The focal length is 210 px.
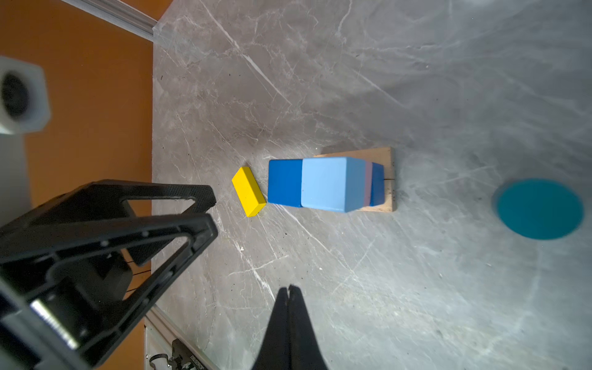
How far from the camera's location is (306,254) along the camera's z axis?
0.237m

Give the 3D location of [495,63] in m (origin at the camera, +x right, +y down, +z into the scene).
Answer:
(0.140, -0.074, 0.140)

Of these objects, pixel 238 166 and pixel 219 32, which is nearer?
pixel 238 166

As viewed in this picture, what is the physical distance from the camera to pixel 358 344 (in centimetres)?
19.7

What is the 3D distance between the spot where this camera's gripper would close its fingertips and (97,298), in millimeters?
92

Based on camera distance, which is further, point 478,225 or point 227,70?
point 227,70

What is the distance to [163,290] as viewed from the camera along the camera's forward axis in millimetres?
112

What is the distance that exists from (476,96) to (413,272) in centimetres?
13.1

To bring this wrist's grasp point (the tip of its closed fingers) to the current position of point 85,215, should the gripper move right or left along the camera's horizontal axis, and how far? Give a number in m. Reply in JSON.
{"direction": "left", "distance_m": 0.130}

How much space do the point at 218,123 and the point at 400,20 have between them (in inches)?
11.28

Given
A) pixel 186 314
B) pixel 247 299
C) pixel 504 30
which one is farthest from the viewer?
pixel 186 314

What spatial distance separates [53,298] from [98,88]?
0.629m

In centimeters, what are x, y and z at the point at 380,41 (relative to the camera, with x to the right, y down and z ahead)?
(8.3, -11.8, 18.9)

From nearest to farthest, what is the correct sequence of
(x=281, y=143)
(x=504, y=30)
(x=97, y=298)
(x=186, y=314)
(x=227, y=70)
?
(x=97, y=298), (x=504, y=30), (x=281, y=143), (x=227, y=70), (x=186, y=314)

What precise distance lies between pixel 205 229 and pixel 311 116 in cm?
16.6

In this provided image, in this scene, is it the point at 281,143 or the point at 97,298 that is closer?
the point at 97,298

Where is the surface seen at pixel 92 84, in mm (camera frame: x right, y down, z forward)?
(-485, -221, 511)

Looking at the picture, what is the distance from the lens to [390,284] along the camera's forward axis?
0.590 feet

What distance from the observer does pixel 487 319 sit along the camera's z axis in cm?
14.1

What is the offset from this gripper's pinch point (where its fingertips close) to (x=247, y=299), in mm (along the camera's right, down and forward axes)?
(-60, 113, 208)

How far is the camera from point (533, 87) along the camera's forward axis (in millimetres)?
129

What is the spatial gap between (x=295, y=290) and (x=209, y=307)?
0.358 m

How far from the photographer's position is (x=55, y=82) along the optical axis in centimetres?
46.6

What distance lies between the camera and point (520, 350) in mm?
131

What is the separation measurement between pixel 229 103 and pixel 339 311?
0.310 meters

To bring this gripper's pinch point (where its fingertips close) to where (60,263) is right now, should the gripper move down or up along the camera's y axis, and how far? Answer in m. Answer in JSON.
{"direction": "up", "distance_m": 0.018}

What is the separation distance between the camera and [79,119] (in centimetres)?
49.1
